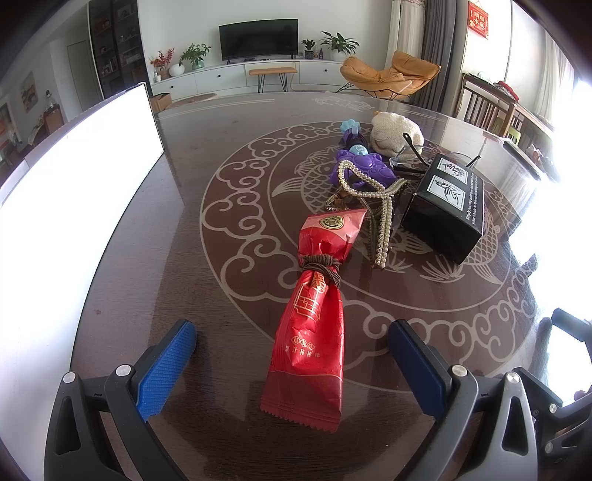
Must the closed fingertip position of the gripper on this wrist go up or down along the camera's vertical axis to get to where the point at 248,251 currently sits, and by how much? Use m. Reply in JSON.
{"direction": "up", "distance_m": 0.039}

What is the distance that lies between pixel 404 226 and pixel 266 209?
0.105 m

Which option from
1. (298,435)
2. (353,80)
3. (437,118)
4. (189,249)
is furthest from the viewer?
(353,80)

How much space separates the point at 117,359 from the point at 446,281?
0.722 ft

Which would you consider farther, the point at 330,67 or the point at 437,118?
the point at 330,67

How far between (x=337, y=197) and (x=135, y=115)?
0.235 metres

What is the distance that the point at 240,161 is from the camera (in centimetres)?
21.2

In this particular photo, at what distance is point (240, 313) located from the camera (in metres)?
0.120

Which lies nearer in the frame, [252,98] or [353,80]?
[252,98]

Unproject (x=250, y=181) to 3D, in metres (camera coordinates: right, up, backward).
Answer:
(-0.035, 0.066, -0.190)

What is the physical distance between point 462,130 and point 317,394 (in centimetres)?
58.4

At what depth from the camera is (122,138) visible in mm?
161

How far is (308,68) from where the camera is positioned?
184.7 cm

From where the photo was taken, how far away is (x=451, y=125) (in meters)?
0.351

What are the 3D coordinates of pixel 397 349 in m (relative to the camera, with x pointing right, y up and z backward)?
(0.052, -0.045, -0.096)

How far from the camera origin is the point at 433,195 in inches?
5.15

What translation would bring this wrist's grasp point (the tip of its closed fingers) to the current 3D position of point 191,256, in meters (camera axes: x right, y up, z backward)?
(-0.066, 0.035, -0.013)

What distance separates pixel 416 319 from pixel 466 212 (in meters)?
0.083

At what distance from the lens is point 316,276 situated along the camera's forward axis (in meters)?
0.106

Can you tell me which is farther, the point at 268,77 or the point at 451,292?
the point at 268,77

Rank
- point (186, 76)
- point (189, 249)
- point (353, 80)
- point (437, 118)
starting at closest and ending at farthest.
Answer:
point (189, 249) → point (437, 118) → point (353, 80) → point (186, 76)

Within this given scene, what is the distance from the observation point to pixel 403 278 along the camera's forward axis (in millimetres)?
132

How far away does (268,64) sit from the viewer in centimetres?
179.4

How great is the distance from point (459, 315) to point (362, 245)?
8.4 cm

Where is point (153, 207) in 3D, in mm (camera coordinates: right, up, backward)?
(-124, 45, -176)

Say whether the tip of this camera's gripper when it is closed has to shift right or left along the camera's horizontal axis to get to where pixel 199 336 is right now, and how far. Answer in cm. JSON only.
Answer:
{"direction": "left", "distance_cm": 4.9}

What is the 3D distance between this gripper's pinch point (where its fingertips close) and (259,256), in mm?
42
